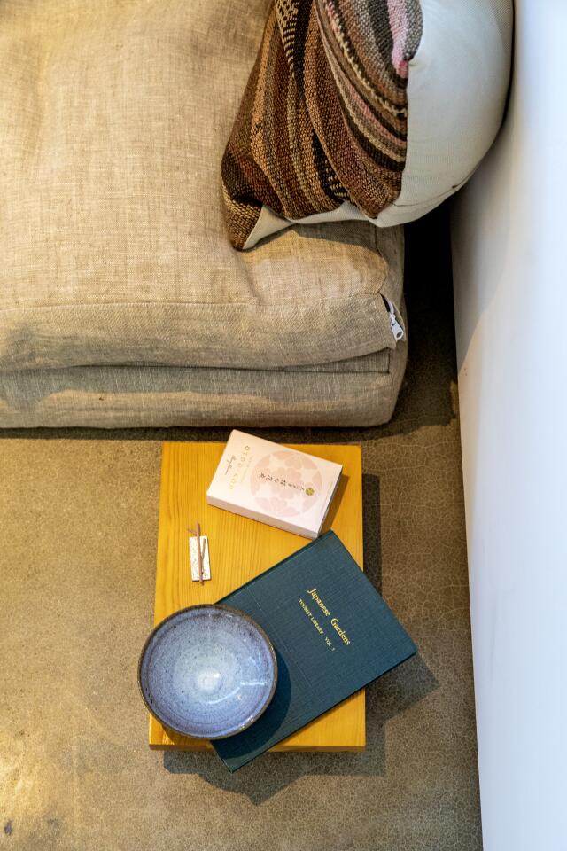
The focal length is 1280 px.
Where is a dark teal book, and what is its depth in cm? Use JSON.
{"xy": [315, 640], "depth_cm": 164.2}
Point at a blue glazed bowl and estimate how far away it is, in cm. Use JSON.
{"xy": [207, 672], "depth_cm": 158.2}
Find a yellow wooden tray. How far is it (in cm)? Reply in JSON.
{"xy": [243, 566], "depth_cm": 170.3}
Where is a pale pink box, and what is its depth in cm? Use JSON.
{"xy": [274, 484], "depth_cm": 171.8}
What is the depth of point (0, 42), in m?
1.792
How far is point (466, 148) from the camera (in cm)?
153.7
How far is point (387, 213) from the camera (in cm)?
161.2
